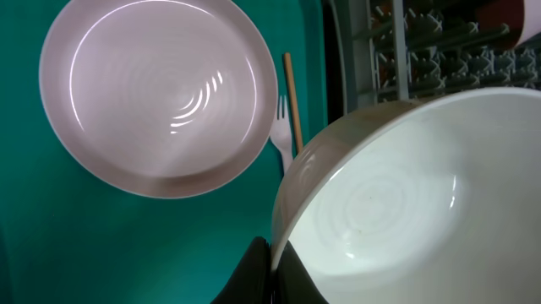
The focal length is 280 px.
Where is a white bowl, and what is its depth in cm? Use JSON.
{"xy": [407, 218], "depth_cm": 12.3}
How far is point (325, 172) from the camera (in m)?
0.070
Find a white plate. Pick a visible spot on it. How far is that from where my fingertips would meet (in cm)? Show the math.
Where the fingertips would meet: at (268, 249), depth ~ 9.5 cm
White plate: at (158, 85), depth ~ 24.0 cm
Forward = object depth - fingertip depth = 24.0 - 9.5 = 14.5 cm
Right of the fingertips ~ -9.8 cm
Down from the fingertips ~ -9.3 cm
Straight-line distance = sqrt(forward**2 + right**2 + down**2) = sqrt(14.5**2 + (-9.8)**2 + (-9.3)**2) = 19.8 cm
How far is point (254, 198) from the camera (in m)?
0.286
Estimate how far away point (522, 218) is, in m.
0.107
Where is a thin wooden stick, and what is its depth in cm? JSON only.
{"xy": [288, 64], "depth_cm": 28.4}
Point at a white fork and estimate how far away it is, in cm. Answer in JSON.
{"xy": [281, 130], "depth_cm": 28.5}
